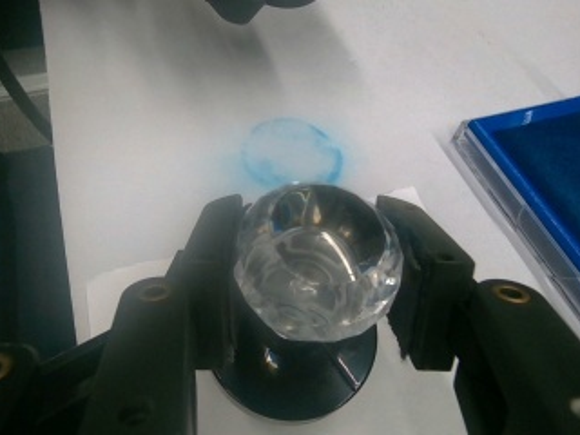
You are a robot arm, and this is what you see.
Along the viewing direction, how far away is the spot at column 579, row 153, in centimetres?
19.4 cm.
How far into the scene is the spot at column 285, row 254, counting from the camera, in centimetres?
8.4 cm.
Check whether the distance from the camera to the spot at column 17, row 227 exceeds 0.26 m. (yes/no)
No.
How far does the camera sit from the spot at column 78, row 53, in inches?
8.4 in.
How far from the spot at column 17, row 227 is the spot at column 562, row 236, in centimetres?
25.3 cm.
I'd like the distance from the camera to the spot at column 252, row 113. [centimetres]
20.4 cm.
